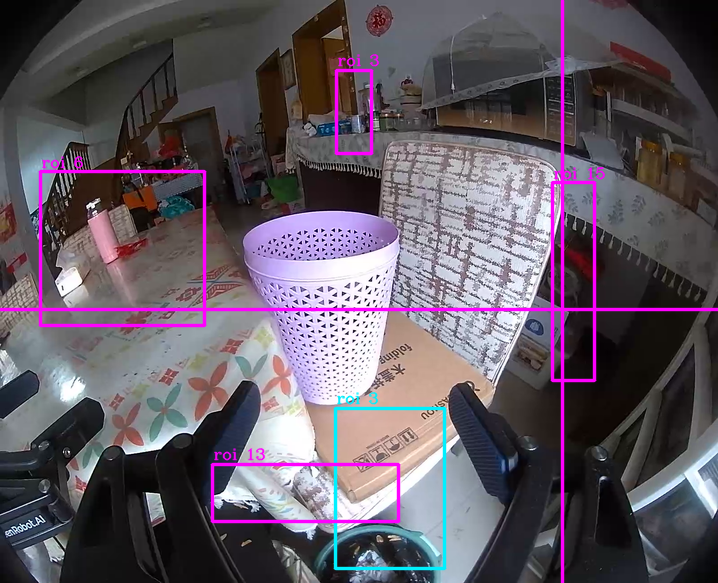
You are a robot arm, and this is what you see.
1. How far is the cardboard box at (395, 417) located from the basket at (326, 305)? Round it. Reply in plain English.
That's roughly 9 in.
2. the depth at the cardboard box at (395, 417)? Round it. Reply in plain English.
About 16 in from the camera.
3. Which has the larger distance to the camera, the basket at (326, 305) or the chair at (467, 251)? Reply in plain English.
That's the chair.
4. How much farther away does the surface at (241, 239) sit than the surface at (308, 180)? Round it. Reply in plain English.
Around 34 in deeper.
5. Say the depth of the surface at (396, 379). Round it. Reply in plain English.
The camera is 18 in from the surface at (396, 379).
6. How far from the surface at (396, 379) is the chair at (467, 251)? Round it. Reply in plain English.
About 11 in, straight-line.
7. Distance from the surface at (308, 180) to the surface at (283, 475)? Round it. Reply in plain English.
It's about 69 in.
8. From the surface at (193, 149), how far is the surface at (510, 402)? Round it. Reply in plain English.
I'd say 215 in.
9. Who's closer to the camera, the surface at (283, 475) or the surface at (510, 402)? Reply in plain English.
That's the surface at (283, 475).
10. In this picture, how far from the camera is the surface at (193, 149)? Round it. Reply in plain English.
144 in, roughly.
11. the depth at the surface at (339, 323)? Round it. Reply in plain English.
Its depth is about 13 in.
